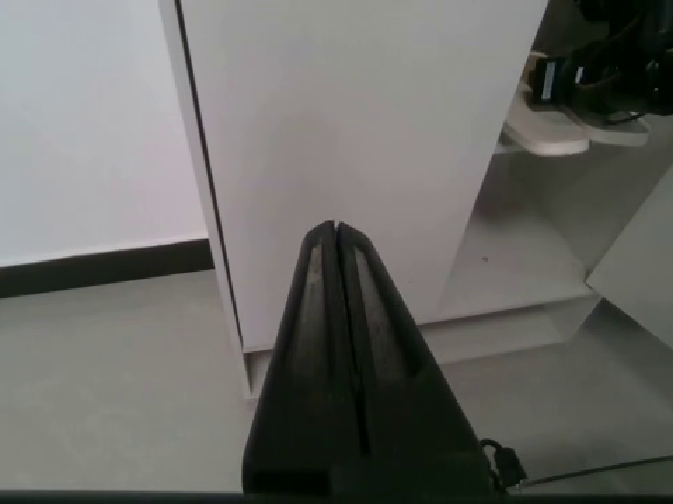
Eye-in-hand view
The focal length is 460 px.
Question: So how far away from us is the floor near column 35, row 366 in this picture?
Answer: That's 23.1 inches.

Question: Give me the direct distance from the floor near column 35, row 366 to the spot at pixel column 237, row 91.
Answer: 21.1 inches or so.

Question: Is the spot at pixel column 105, row 102 nearer to the camera than the spot at pixel column 237, row 91, or the other way round?
Answer: Going with the spot at pixel column 237, row 91.

Question: So how far away from us is the spot at pixel column 554, row 429 in this picture?
Answer: Its depth is about 23.9 inches.

